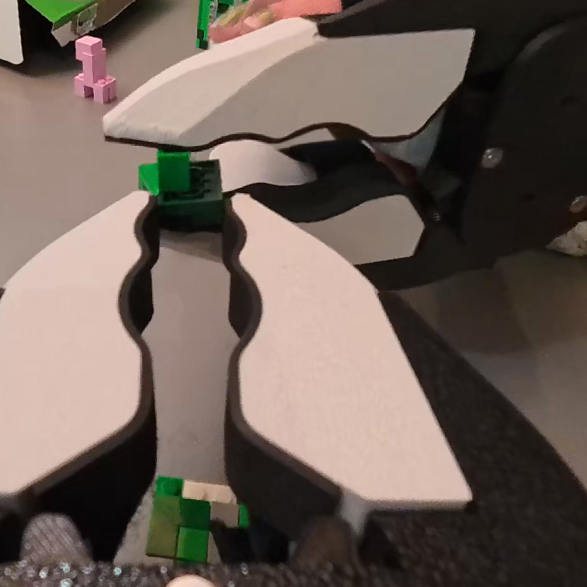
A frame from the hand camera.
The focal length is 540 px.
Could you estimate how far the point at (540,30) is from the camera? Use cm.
14.4 cm from the camera.
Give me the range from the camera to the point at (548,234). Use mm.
Somewhere near 191 mm.
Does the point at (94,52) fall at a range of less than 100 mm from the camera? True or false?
false
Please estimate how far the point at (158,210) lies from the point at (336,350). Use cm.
Best guess: 5.9 cm.
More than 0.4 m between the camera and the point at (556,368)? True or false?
false
